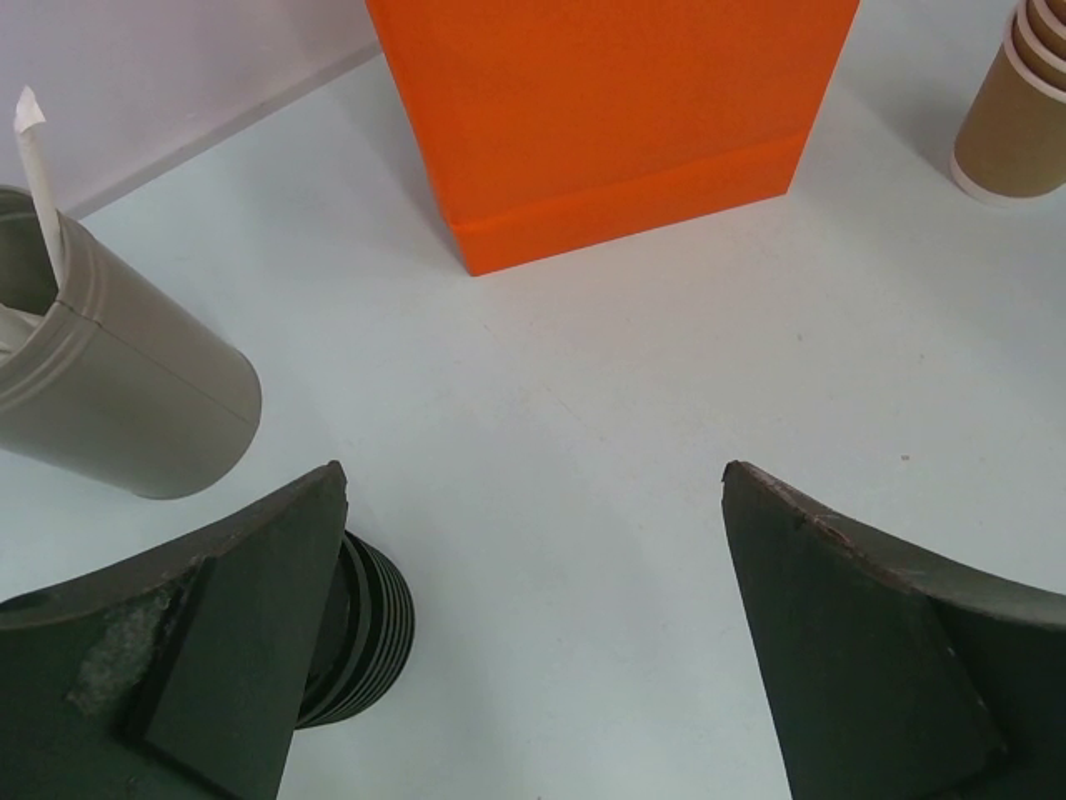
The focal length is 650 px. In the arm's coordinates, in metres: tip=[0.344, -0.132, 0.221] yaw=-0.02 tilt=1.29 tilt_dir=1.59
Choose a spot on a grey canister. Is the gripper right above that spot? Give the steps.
Grey canister: at (124, 395)
Spot straight below the gripper: (584, 594)
Offset right in the image: about -0.201 m
Offset up in the image: about 0.077 m
Image right, in the arm's axes = (cos(yaw), sin(yaw)) = (cos(-0.02), sin(-0.02)) = (1.000, -0.020)
Image up, in the arm's axes = (-sin(yaw), cos(yaw)) = (0.020, 1.000)
Move = offset right * image right + offset up * image up = -0.201 * (1.000, -0.020) + 0.077 * (0.020, 1.000) = (-0.199, 0.081) m
Goal = tip + move = (0.344, -0.132) + (-0.199, 0.081) = (0.145, -0.051) m
Distance to move = sqrt((-0.199)^2 + 0.081^2) = 0.215 m
Lined up (within 0.02 m)? 0.215 >= 0.02, so no
